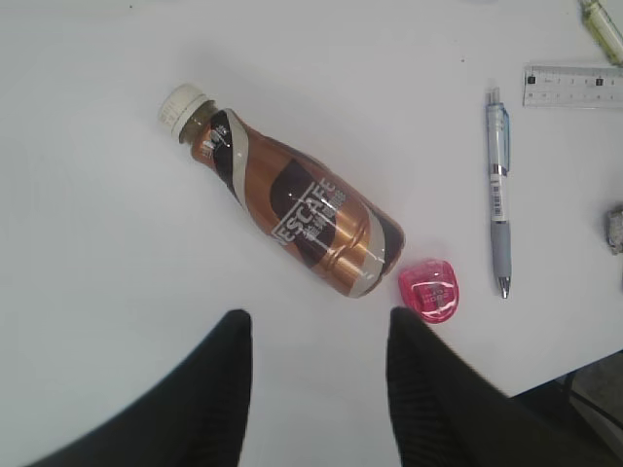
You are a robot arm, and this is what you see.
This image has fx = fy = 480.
Determine the length of the coffee bottle. In centimetres, please. Leave out the unit.
Answer:
16.4
To pick up the coffee bottle, how wide is it across in centimetres? Leave out the unit.
Answer:
4.9
width check, the pink pencil sharpener vs 5 centimeters: is it wider
Answer:
no
Would you say the coffee bottle or the ruler is farther from the camera?
Answer:
ruler
